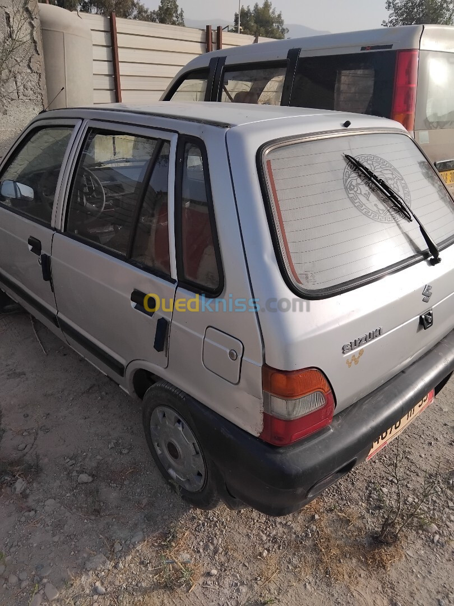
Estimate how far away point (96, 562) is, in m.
2.000
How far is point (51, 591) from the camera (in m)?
1.878
